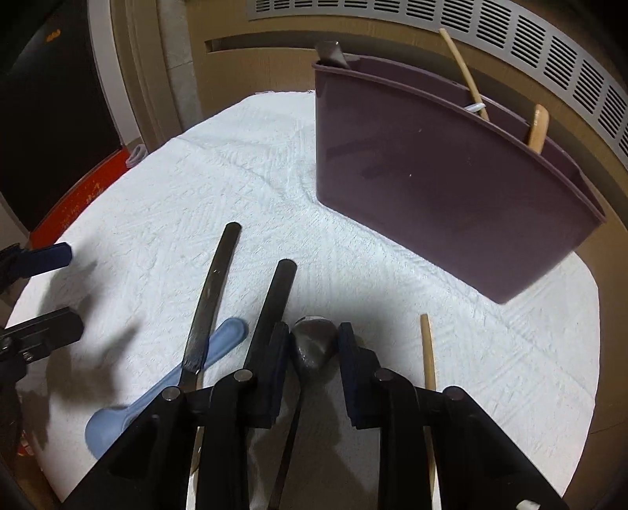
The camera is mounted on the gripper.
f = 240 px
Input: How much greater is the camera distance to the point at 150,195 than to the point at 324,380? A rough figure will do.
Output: It's 75 mm deeper.
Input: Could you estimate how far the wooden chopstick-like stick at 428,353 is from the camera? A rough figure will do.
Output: It's about 122 mm away.
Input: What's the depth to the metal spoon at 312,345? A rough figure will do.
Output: Around 112 mm.
